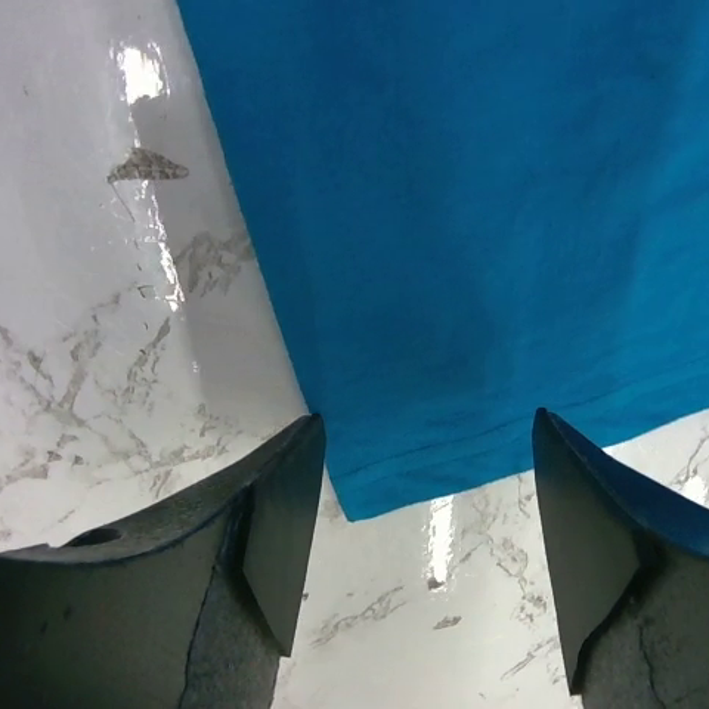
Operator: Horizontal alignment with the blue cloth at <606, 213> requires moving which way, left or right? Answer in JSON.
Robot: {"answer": "right"}
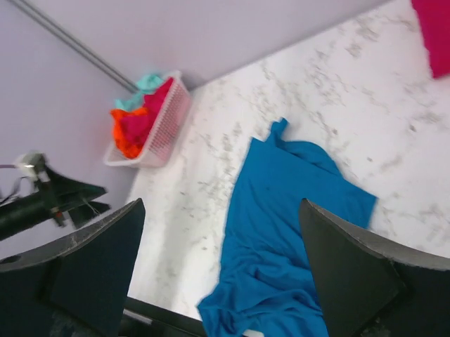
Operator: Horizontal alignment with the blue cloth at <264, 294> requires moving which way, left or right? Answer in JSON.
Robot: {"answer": "right"}
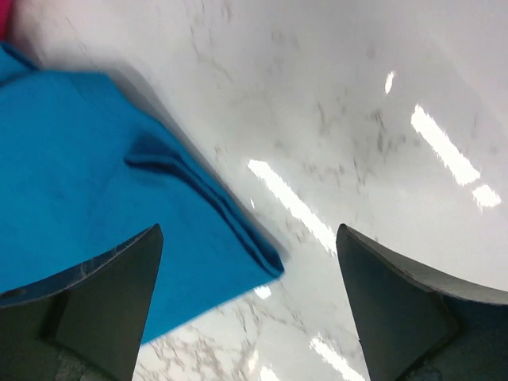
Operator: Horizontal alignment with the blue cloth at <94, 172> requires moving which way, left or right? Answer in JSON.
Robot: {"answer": "left"}
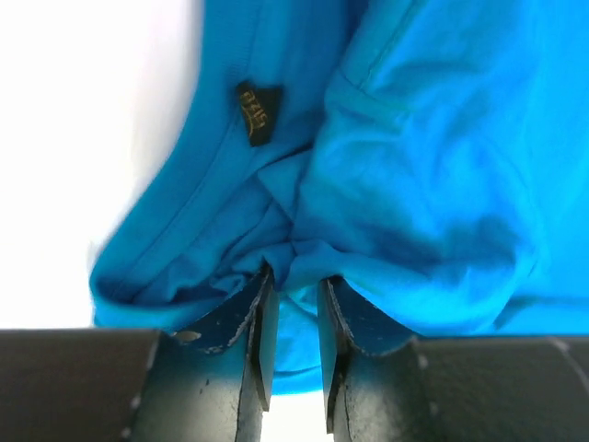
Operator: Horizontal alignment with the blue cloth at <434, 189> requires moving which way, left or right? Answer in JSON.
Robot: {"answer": "right"}
